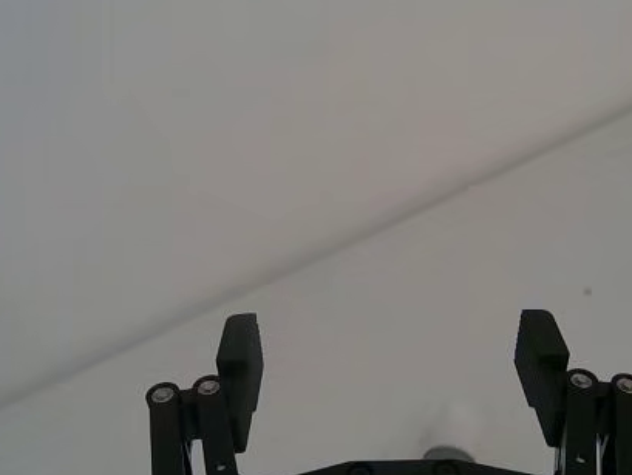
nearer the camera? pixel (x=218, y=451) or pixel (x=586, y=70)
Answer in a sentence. I'd say pixel (x=218, y=451).
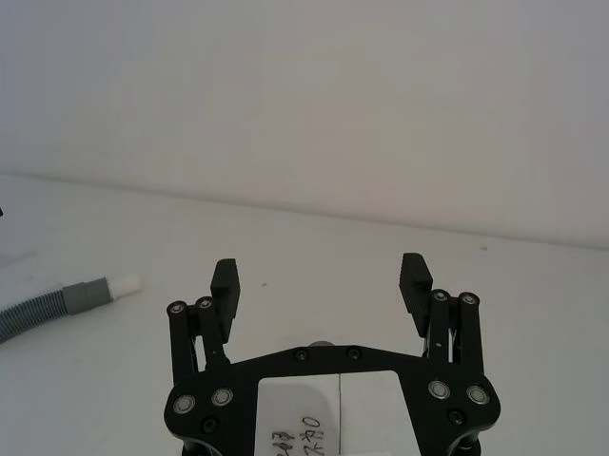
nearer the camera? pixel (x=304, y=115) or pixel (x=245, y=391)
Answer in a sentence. I'd say pixel (x=245, y=391).
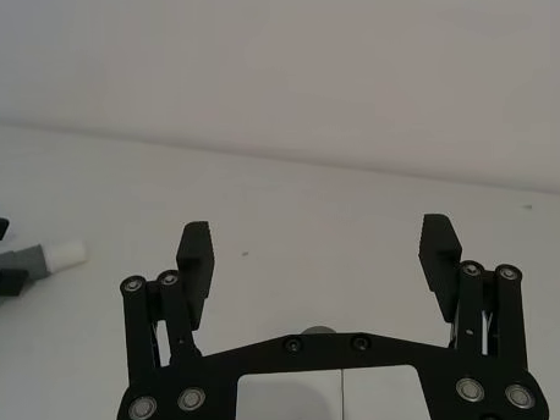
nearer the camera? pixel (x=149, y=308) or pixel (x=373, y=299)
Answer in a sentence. I'd say pixel (x=149, y=308).
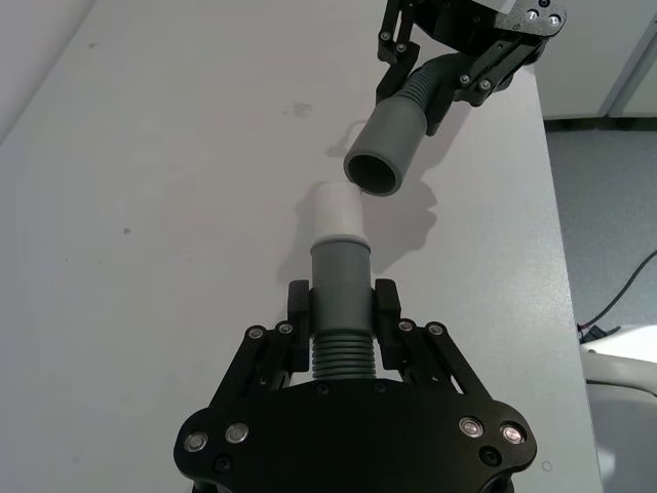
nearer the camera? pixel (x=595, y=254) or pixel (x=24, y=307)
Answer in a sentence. I'd say pixel (x=24, y=307).
